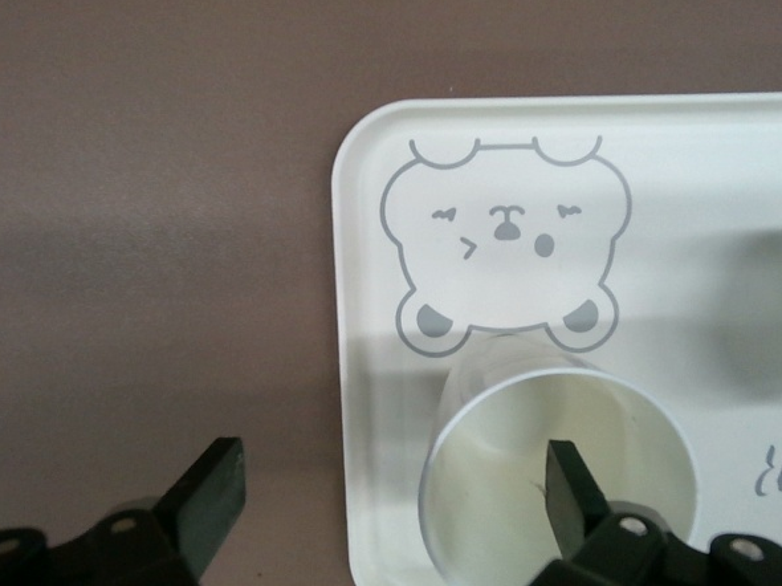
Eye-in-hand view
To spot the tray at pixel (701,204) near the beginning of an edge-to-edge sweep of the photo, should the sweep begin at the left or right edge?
right
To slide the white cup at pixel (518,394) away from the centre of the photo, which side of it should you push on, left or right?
left
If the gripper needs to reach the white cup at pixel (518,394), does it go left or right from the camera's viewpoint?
right
